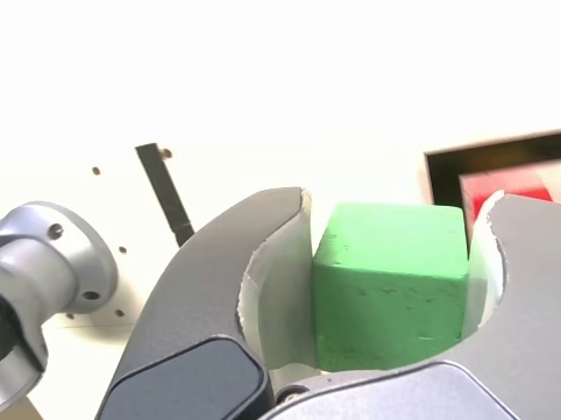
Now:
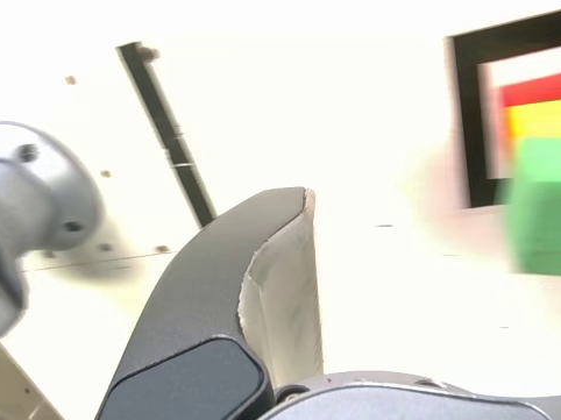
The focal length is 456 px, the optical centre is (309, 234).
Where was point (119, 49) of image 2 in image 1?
[137, 148]
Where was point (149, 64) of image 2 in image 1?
[162, 162]
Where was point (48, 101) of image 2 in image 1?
[76, 187]
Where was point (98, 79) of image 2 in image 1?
[119, 172]
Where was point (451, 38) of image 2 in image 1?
[426, 156]
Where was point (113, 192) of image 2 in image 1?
[128, 266]
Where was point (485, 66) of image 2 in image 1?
[460, 180]
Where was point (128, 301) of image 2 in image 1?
hidden
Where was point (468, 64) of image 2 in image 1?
[444, 177]
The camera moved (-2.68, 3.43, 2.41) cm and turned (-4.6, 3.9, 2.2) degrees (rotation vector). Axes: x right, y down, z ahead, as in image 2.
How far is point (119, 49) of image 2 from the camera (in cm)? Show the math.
In image 1: (137, 148)
Lens distortion: small
With the camera's turn undone = (137, 148) rotated by (4.6, -3.9, -2.2) degrees = (93, 114)
Shift in y = 114 - 49 = 65 px
Pixels from centre = 114 - 234 = -120 px
Depth = (focal length * move down - pixels from centre * move ahead) / shift = (456 * 3.43 - (-120) * 2.41) / 65 = (1564.08 - (-289.2)) / 65 = 1853.28 / 65 = 28.5 cm
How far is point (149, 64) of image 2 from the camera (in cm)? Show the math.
In image 1: (162, 162)
Lens distortion: small
With the camera's turn undone = (162, 162) rotated by (4.6, -3.9, -2.2) degrees = (121, 128)
Shift in y = 128 - 64 = 64 px
Pixels from centre = 128 - 234 = -106 px
Depth = (focal length * move down - pixels from centre * move ahead) / shift = (456 * 3.43 - (-106) * 2.41) / 64 = (1564.08 - (-255.46)) / 64 = 1819.54 / 64 = 28.4 cm
